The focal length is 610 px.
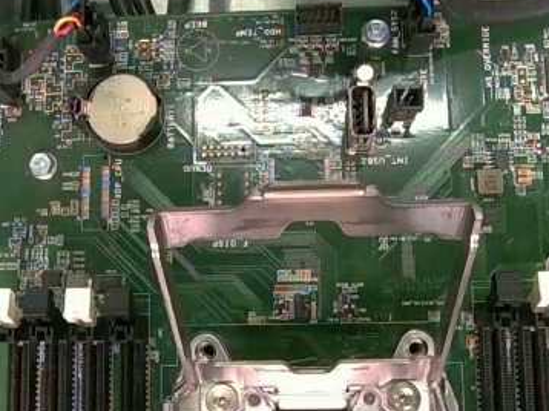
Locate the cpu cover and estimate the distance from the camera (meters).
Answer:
(315,206), 0.106 meters

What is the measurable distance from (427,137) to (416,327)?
5.2 cm

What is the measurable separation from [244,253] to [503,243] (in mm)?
70

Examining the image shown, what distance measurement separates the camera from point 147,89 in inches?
6.68

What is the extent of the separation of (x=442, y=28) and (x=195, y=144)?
0.08 meters

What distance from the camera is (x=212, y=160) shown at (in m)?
0.17

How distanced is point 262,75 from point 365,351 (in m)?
0.08

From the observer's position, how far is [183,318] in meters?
0.16

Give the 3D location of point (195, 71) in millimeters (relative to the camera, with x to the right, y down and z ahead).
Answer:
(-23, -38, 176)

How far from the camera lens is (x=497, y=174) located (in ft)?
0.54

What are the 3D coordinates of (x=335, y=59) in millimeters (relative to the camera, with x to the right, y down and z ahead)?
(17, -41, 175)

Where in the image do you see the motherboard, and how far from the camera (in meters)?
[239,108], 0.173 meters

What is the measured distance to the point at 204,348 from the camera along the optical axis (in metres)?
0.16

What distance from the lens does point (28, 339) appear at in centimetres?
15.3

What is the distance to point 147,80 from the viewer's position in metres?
0.17

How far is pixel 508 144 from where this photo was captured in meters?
0.17

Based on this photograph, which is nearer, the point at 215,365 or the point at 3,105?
the point at 215,365
